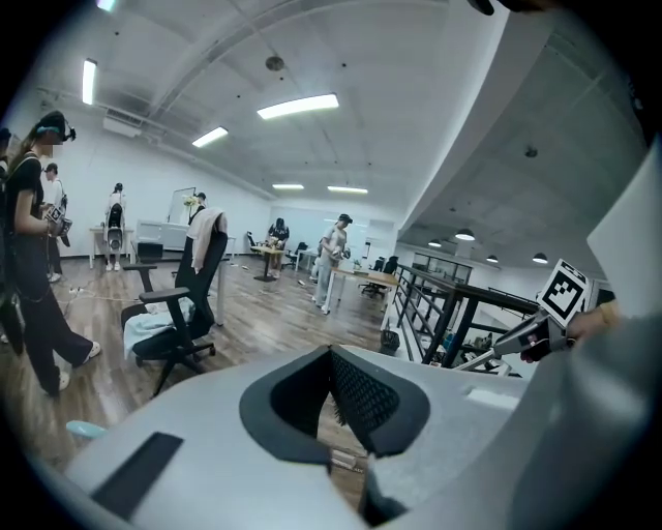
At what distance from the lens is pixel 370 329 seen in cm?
216.9

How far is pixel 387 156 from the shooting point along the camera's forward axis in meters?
3.453

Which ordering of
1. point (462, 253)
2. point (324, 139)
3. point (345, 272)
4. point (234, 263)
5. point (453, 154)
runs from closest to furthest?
point (453, 154)
point (345, 272)
point (324, 139)
point (234, 263)
point (462, 253)

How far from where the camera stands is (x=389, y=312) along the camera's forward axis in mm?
2115

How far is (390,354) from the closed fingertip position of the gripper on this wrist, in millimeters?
1592

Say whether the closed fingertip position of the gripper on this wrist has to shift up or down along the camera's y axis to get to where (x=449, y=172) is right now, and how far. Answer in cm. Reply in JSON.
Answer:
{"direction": "up", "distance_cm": 110.9}

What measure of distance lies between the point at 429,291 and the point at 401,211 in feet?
13.380

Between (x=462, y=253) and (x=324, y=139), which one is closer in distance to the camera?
(x=324, y=139)

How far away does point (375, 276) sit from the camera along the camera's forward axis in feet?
7.429

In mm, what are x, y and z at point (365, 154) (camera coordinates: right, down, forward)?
(996, -3063, 3606)

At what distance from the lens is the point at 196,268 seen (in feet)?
2.739

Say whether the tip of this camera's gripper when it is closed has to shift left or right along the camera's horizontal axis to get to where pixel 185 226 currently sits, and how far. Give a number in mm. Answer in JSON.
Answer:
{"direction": "left", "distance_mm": 1349}

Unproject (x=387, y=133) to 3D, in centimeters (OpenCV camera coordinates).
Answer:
(125.7, -290.4, 261.1)

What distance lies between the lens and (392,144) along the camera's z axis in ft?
9.577

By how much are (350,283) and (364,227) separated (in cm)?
203.0

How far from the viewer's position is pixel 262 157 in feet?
14.230

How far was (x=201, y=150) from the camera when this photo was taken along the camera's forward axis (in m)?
2.940

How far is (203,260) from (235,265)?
3797 mm

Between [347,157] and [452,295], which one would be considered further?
[347,157]

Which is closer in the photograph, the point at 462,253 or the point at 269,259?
the point at 269,259

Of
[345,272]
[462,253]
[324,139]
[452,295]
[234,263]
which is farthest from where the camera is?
[462,253]

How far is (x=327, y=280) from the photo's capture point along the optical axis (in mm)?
2486

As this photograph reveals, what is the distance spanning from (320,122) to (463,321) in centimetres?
415.3

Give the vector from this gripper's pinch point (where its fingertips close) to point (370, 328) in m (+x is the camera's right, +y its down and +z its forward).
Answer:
(0.622, 0.845, 2.097)

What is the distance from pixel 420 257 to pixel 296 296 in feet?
20.632

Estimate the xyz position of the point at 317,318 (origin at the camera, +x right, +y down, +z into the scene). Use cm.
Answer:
(-16.8, 72.5, 221.1)

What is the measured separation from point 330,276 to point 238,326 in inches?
58.43
